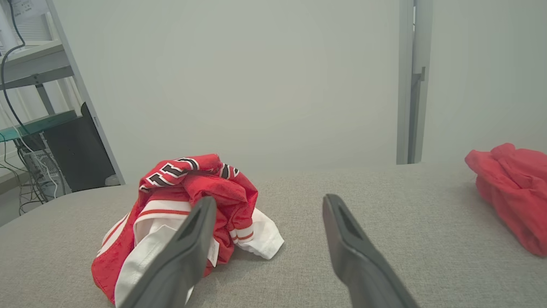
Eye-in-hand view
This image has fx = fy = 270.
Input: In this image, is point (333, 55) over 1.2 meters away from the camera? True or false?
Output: False.
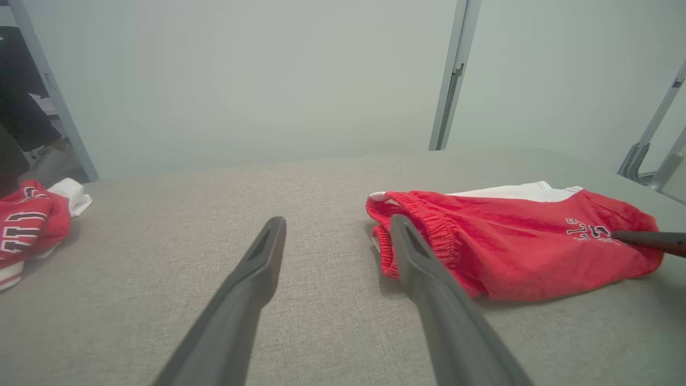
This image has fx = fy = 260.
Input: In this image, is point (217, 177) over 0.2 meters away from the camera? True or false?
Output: True.
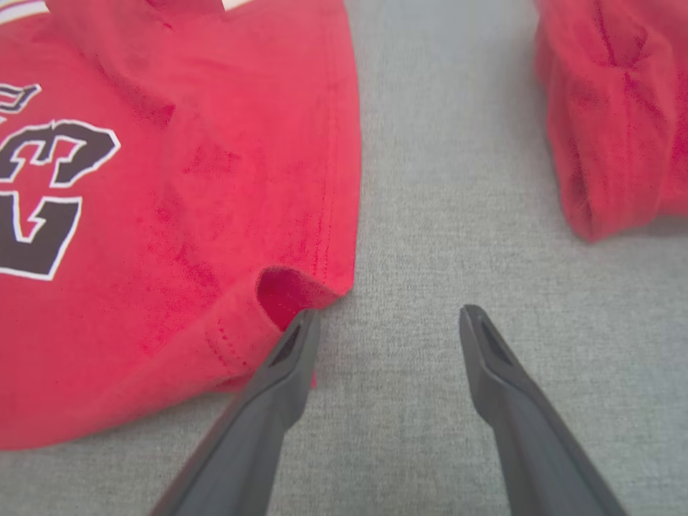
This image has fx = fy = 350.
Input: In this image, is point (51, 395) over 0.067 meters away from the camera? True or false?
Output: True.
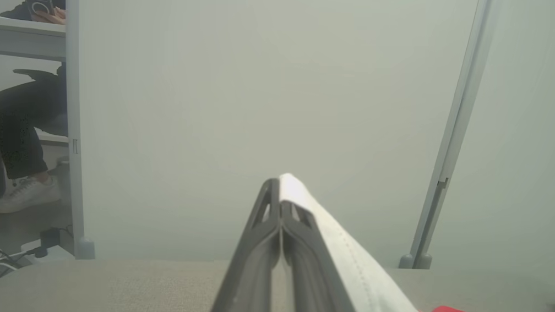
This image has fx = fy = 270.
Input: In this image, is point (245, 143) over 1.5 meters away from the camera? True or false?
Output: False.
